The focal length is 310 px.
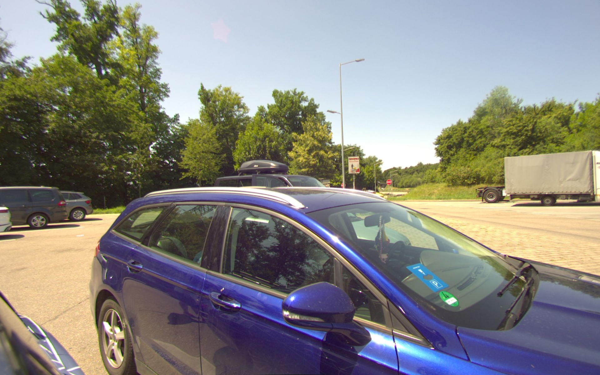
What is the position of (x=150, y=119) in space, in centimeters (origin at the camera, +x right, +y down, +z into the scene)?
(-1703, -767, 3666)

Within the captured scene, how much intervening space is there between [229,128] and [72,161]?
2791cm

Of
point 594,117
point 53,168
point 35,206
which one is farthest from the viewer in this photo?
point 594,117

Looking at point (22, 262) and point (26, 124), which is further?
point (26, 124)

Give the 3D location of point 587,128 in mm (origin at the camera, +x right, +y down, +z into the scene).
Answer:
(31761, -6128, 33918)

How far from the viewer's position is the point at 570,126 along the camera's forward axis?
121 ft

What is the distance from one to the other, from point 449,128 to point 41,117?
51.7 metres

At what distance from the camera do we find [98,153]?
27102 millimetres

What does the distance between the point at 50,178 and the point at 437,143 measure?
4974 centimetres

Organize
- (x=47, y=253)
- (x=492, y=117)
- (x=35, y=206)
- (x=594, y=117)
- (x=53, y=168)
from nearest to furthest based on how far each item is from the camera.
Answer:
(x=47, y=253)
(x=35, y=206)
(x=53, y=168)
(x=594, y=117)
(x=492, y=117)

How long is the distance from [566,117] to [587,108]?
272cm

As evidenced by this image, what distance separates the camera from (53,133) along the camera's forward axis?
25.9m

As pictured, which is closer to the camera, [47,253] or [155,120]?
[47,253]

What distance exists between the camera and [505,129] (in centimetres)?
3858

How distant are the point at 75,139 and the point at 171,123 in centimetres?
1835

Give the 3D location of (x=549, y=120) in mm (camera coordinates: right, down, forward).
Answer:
(29112, -7343, 35690)

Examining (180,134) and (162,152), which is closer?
(162,152)

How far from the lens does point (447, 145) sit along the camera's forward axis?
47.0 m

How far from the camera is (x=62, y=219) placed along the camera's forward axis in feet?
43.6

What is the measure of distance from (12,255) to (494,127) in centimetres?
5037

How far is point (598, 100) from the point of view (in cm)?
3540

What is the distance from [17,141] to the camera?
70.7ft

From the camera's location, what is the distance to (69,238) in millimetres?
10055
